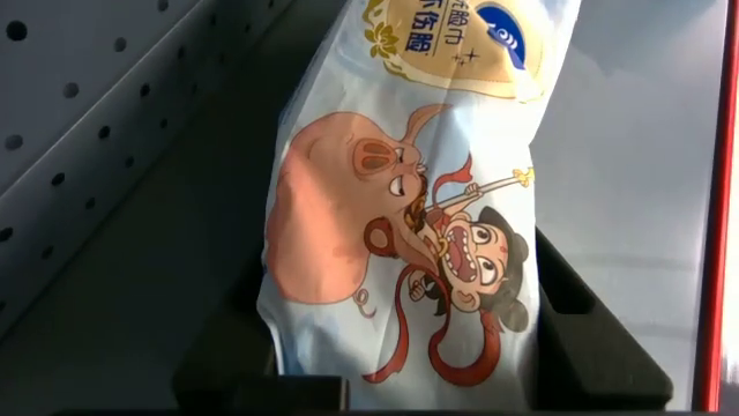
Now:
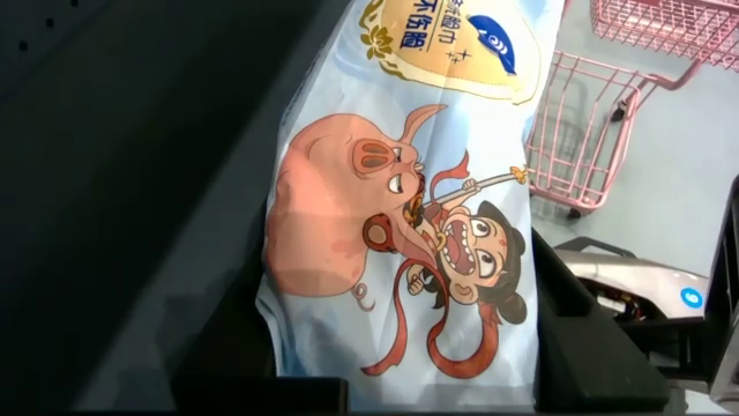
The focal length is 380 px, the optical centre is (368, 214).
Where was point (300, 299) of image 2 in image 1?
moved
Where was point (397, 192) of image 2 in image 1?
moved
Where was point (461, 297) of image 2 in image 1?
moved
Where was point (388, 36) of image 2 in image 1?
moved
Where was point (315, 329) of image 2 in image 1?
moved
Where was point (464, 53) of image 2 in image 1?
moved
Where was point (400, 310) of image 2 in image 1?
moved
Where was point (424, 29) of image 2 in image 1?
moved
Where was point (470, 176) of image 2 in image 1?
moved
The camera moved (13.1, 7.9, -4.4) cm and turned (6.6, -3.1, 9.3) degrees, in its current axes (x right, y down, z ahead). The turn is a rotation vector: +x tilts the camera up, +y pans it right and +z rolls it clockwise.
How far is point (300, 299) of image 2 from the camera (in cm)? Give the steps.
Same point in image 1: it moved, so can't triangulate
Depth ≈ 8.9 cm
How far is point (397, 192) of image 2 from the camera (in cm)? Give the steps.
Same point in image 1: it moved, so can't triangulate
Depth ≈ 9.6 cm
